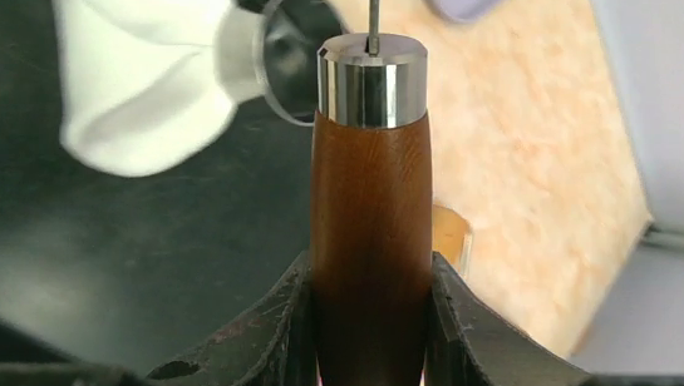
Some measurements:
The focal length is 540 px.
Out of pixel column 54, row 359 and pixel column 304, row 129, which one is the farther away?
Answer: pixel column 304, row 129
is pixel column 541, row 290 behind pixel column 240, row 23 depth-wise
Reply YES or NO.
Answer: YES
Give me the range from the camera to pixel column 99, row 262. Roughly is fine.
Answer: 11 in
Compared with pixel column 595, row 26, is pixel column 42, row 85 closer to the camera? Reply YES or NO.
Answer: YES
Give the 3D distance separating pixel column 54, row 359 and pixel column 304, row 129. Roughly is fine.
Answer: 7 in
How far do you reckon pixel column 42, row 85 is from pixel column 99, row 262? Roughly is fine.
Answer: 3 in
